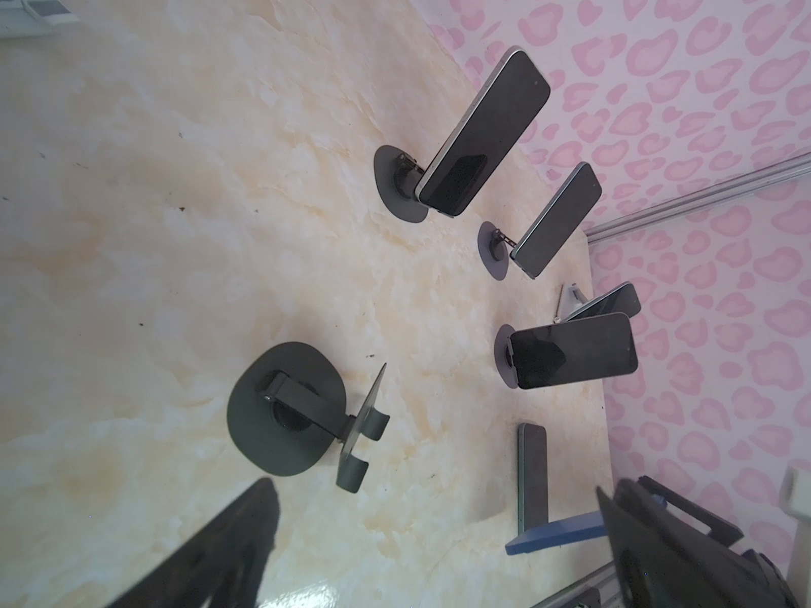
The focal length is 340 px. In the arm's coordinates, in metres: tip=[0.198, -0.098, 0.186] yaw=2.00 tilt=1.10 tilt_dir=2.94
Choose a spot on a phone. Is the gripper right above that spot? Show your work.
Phone: at (513, 96)
Spot straight below the gripper: (207, 465)
Error right in the image: about 0.134 m
Error up in the image: about 0.276 m
Image right, in the arm's axes = (cos(yaw), sin(yaw)) = (cos(2.00), sin(2.00)) = (-0.416, 0.909)
Image up, in the arm's axes = (-sin(yaw), cos(yaw)) = (-0.909, -0.416)
Move = error right * image right + error up * image up = 0.134 * (-0.416, 0.909) + 0.276 * (-0.909, -0.416) = (-0.307, 0.007) m
Target = tip + move = (0.198, -0.098) + (-0.307, 0.007) = (-0.109, -0.091) m
Distance to move = sqrt((-0.307)^2 + 0.007^2) = 0.307 m
Lined up (within 0.02 m)? 0.307 >= 0.02, so no
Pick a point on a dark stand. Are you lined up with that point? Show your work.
Dark stand: at (503, 355)
Spot straight below the gripper: (207, 465)
Error right in the image: about 0.344 m
Error up in the image: about 0.111 m
Image right, in the arm's axes = (cos(yaw), sin(yaw)) = (cos(2.00), sin(2.00)) = (-0.416, 0.909)
Image up, in the arm's axes = (-sin(yaw), cos(yaw)) = (-0.909, -0.416)
Move = error right * image right + error up * image up = 0.344 * (-0.416, 0.909) + 0.111 * (-0.909, -0.416) = (-0.244, 0.267) m
Target = tip + move = (0.198, -0.098) + (-0.244, 0.267) = (-0.046, 0.169) m
Distance to move = sqrt((-0.244)^2 + 0.267^2) = 0.362 m
Lined up (within 0.02 m)? 0.362 >= 0.02, so no
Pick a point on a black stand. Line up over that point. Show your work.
Black stand: at (398, 174)
Spot straight below the gripper: (207, 465)
Error right in the image: about 0.130 m
Error up in the image: about 0.270 m
Image right, in the arm's axes = (cos(yaw), sin(yaw)) = (cos(2.00), sin(2.00)) = (-0.416, 0.909)
Image up, in the arm's axes = (-sin(yaw), cos(yaw)) = (-0.909, -0.416)
Move = error right * image right + error up * image up = 0.130 * (-0.416, 0.909) + 0.270 * (-0.909, -0.416) = (-0.300, 0.006) m
Target = tip + move = (0.198, -0.098) + (-0.300, 0.006) = (-0.102, -0.092) m
Distance to move = sqrt((-0.300)^2 + 0.006^2) = 0.300 m
Lined up already (within 0.02 m)? 0.300 >= 0.02, so no
